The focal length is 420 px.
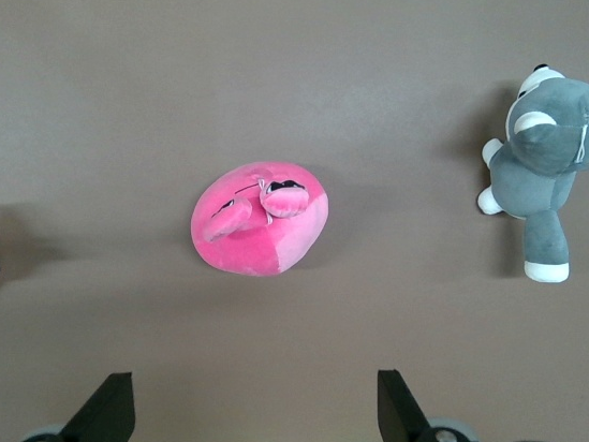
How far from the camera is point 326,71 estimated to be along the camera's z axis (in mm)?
612

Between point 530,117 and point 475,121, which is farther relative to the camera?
point 475,121

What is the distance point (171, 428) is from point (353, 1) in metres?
0.733

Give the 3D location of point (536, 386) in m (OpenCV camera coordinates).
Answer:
(0.398, 0.273, 0.682)

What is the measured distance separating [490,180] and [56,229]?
2.170 feet

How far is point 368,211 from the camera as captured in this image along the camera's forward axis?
641 millimetres

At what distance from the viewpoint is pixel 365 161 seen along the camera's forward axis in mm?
630

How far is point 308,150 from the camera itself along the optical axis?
24.69 inches

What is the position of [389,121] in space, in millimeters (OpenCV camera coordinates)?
(142, -147, 623)

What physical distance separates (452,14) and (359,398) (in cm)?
60.7

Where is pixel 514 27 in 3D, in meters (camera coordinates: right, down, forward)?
(0.316, -0.279, 0.605)

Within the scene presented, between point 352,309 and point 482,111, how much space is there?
1.176 ft

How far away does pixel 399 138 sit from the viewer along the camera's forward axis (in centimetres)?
62.6

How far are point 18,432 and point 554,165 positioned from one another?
91.2 centimetres

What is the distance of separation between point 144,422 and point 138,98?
52.9 centimetres

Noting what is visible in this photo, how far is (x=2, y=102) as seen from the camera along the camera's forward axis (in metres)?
0.612

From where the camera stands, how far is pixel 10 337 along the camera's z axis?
66.2cm

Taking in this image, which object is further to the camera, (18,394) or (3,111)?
(18,394)

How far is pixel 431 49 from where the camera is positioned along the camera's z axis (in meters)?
0.609

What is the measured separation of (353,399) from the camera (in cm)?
68.3

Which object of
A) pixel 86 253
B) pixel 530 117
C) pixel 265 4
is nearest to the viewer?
pixel 530 117

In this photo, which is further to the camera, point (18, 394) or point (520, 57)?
point (18, 394)

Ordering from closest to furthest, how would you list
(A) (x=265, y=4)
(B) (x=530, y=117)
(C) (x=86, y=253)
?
(B) (x=530, y=117), (A) (x=265, y=4), (C) (x=86, y=253)
